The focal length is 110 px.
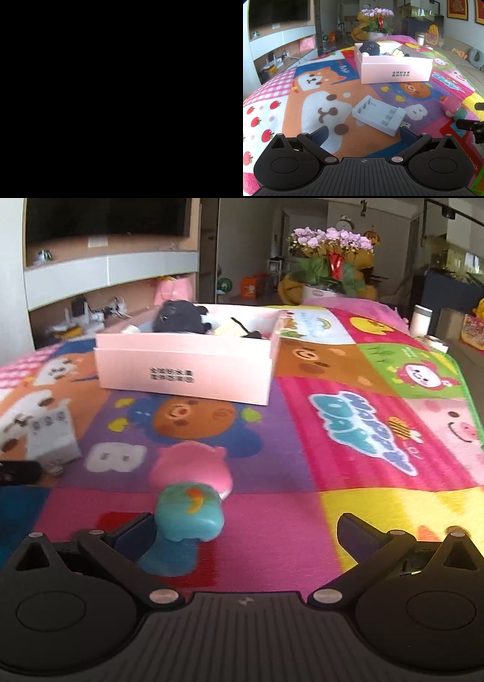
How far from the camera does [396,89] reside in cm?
24.9

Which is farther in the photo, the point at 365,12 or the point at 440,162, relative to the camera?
the point at 365,12

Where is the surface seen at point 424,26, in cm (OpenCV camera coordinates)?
(126.0, -153.4, 174.6)

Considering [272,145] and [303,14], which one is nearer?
[272,145]

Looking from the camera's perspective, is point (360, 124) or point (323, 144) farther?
point (360, 124)

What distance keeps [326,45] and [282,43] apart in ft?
6.908

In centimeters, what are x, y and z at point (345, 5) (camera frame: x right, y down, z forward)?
(-97.0, -484.8, 426.8)

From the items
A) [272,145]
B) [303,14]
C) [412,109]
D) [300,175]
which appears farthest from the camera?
[303,14]

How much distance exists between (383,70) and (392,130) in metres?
0.150

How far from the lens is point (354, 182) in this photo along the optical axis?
0.043 m

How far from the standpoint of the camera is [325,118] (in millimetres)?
180

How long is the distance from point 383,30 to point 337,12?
15.959 feet

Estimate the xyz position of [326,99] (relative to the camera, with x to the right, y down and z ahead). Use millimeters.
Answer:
(-75, 0, 222)

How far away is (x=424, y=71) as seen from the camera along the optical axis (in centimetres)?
26.6

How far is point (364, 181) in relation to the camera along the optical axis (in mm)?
44

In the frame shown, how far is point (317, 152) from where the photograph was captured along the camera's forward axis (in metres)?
0.066

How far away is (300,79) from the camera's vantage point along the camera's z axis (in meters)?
0.294

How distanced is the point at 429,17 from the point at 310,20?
2781mm

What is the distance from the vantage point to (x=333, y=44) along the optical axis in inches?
124.95

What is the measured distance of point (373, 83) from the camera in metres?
0.269

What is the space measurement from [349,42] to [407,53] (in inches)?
136.46

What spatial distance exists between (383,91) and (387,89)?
0.013 meters

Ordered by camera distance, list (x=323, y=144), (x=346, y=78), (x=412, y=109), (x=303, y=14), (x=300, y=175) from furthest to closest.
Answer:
(x=303, y=14)
(x=346, y=78)
(x=412, y=109)
(x=323, y=144)
(x=300, y=175)
